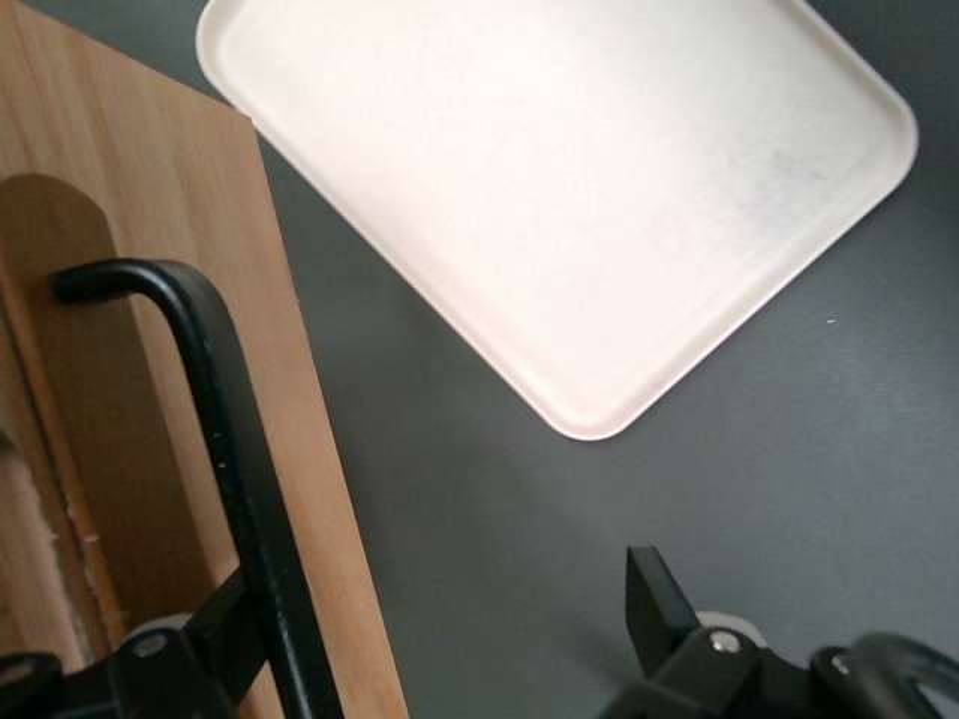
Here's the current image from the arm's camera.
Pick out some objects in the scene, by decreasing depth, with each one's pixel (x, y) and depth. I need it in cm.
white plastic tray: [595, 195]; 35.6 cm
wooden box: [111, 519]; 13.0 cm

